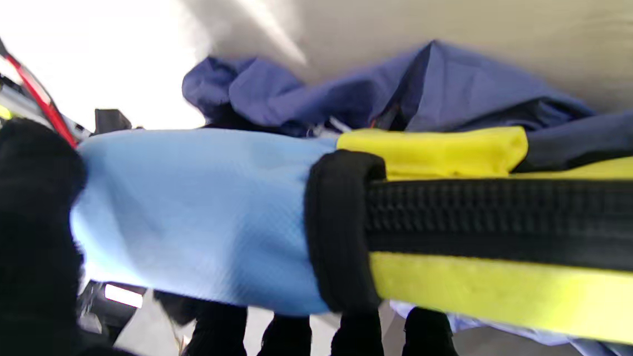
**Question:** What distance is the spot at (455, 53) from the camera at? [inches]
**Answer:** Its depth is about 5.6 in.

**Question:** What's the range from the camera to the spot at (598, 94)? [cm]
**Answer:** It's 14.0 cm away.

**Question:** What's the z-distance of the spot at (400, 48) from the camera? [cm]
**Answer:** Approximately 16.3 cm.

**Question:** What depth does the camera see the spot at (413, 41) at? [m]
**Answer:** Estimated at 0.156 m.

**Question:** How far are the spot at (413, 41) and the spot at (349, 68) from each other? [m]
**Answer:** Somewhere around 0.043 m.

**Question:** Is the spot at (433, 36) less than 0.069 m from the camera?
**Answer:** No.

